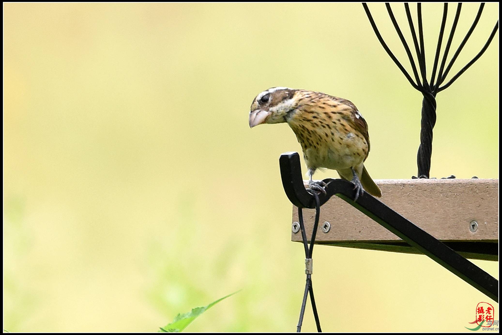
Hey, how wide's the bird at (x=321, y=133), in centimeters? 8.9
How long is the bird at (x=321, y=133), as best you can tell, in centimeters? 18.8
Depth to the wooden plank, please. Use centimeters. 111.5
dist the wooden plank at (x=419, y=209) to the curved black metal rod at (x=386, y=221), in centimeters? 21.3
Which is at a greater distance from the camera, the curved black metal rod at (x=386, y=221) or the bird at (x=321, y=133)? bird
